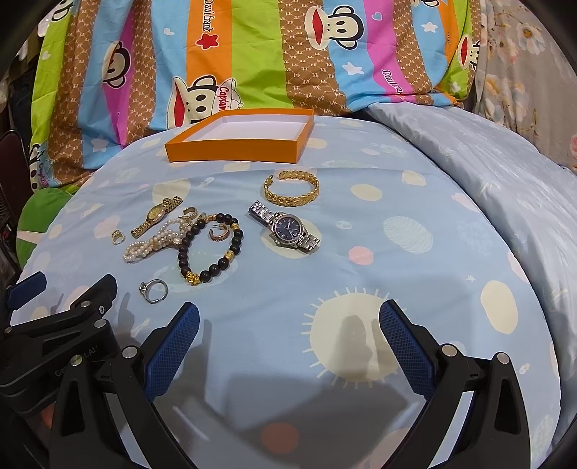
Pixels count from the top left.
Give me the depth of pixel 357,87. Answer in millimetres. Just the number.

478

Please tell me the depth of pixel 373,425 as seen from the camera. Answer in millimetres. Just the number.

85

Depth ordering question: pixel 289,205 in front of pixel 245,142 relative to the camera? Yes or no?

Yes.

Is pixel 291,329 more than 200 mm from where the picture was taken? Yes or no?

No.

Tell me if pixel 215,205 is farther away than pixel 447,120. Yes or no?

No.

How far is pixel 289,205 located from pixel 245,142? Answer in millimetres. Just the number.

126

